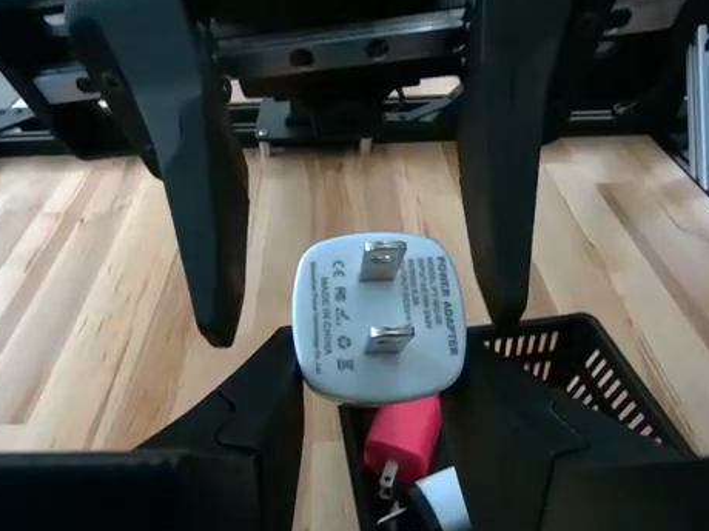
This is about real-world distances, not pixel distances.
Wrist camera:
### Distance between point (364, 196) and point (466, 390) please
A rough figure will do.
Approximately 42 cm

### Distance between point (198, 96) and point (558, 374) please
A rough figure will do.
Approximately 29 cm

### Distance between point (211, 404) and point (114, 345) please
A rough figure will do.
Approximately 32 cm

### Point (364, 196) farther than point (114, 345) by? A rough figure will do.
Approximately 14 cm

